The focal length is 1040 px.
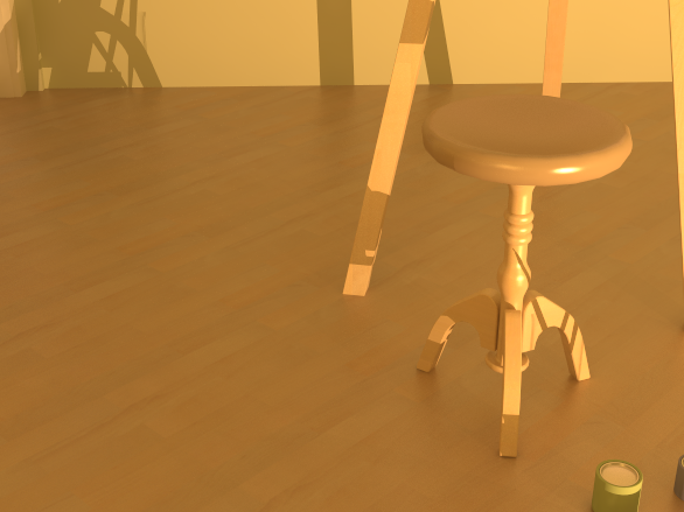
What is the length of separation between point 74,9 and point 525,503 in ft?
8.60

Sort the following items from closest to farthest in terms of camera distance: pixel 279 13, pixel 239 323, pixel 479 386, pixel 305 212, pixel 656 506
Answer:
pixel 656 506, pixel 479 386, pixel 239 323, pixel 305 212, pixel 279 13

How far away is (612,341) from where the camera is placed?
7.11ft

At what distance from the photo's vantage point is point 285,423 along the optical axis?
1904 millimetres

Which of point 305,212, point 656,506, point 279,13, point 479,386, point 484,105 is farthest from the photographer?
point 279,13

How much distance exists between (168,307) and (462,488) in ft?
2.80

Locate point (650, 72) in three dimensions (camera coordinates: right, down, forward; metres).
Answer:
(1.13, -0.67, 3.80)

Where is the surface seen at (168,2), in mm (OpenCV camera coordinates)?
(-611, -892, 3627)

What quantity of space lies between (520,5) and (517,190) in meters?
2.08

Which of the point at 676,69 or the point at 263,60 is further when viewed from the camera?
the point at 263,60

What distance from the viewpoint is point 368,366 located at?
81.8 inches

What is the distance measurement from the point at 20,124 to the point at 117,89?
45 cm

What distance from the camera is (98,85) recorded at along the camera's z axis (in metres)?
3.75

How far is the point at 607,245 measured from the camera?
8.45 ft

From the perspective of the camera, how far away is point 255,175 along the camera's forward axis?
118 inches

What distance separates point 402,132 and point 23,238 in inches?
40.9

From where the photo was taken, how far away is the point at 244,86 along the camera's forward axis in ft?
12.4

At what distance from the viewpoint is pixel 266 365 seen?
2.08m

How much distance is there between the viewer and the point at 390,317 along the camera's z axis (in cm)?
226

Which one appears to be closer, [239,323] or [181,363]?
[181,363]

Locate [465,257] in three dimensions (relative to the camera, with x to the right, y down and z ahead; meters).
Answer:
(0.30, 0.00, 2.52)

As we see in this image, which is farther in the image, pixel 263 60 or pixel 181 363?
pixel 263 60

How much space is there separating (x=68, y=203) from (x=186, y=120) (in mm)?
726
